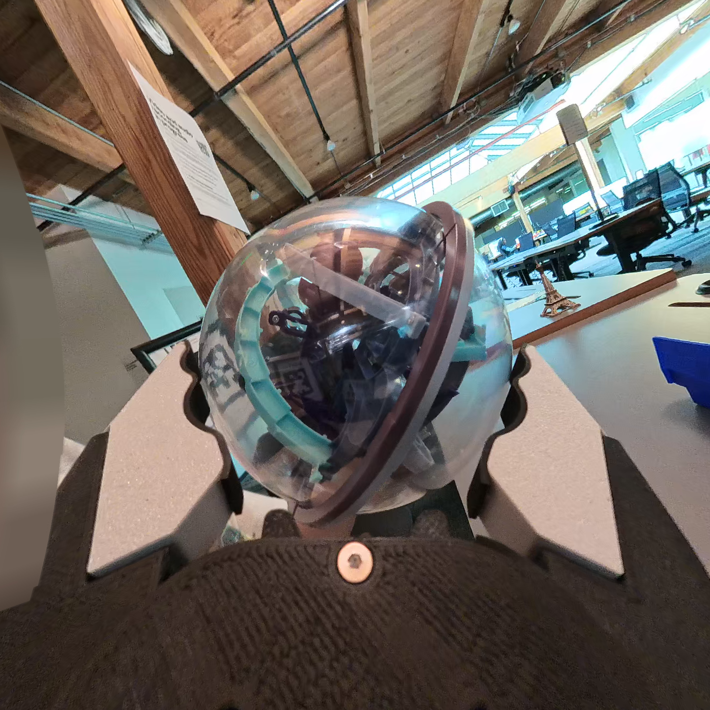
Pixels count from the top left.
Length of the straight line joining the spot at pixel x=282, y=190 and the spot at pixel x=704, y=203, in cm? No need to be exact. Approx. 606 cm.
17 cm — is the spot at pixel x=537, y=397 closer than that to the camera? Yep.
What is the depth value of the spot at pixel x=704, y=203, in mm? Approx. 4112 mm.
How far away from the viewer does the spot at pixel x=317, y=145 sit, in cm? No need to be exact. Approx. 419 cm.
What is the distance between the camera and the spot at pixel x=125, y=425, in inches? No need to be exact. Approx. 3 in.
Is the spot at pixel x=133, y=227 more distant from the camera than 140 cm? Yep.
